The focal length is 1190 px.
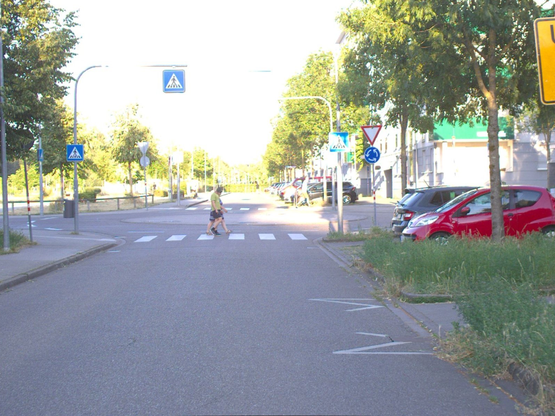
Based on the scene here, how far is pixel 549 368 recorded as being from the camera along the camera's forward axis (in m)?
8.60

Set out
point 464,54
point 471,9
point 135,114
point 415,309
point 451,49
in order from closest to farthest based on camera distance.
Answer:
point 415,309
point 471,9
point 451,49
point 464,54
point 135,114

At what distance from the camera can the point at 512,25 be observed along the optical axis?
20052 mm

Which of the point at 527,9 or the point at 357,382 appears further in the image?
the point at 527,9

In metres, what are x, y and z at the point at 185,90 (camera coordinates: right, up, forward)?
(-3.34, 4.22, 42.87)

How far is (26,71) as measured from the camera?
1164 inches

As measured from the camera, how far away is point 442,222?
79.6ft

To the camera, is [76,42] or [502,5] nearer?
[502,5]

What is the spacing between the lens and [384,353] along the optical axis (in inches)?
432

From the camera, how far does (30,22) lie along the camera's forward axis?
30.4 metres

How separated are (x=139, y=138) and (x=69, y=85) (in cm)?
4291

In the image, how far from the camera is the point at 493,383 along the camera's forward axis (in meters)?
9.25

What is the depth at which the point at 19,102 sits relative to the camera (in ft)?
89.9

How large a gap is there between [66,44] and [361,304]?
15.4 m

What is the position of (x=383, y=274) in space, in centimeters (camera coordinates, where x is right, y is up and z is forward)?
(177, -110, 1982)

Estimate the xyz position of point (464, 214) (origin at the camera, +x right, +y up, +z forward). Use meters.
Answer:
(3.85, -0.13, 24.42)

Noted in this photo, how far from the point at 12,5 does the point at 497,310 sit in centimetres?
2070

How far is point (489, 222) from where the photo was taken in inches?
960

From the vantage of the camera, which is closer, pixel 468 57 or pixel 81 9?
pixel 468 57

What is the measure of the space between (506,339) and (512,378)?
0.47 meters

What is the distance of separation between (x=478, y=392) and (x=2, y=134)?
77.1 ft

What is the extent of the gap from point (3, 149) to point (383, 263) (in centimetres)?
1252

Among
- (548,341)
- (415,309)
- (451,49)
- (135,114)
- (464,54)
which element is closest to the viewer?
(548,341)
